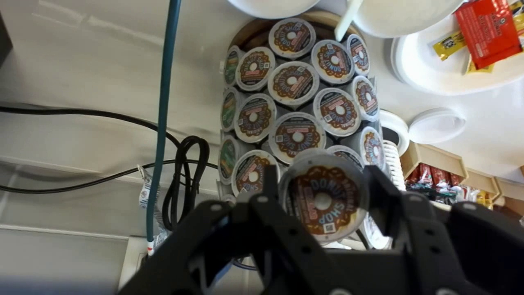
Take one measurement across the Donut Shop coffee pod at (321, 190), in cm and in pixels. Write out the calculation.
Actual size ≈ 4.6 cm
Endpoints: (292, 164), (360, 224)
Size in the image = √((360 - 292)² + (224 - 164)²) = 91 px
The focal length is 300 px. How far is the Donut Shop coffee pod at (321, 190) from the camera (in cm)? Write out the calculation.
Distance = focal length × actual size / size in the image = 300 × 4.6 / 91 = 15.2 cm
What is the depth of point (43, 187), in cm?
48.3
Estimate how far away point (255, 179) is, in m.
0.260
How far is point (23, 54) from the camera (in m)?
0.416
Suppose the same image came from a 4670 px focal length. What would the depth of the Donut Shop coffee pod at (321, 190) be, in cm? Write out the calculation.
Distance = focal length × actual size / size in the image = 4670 × 4.6 / 91 = 236.1 cm
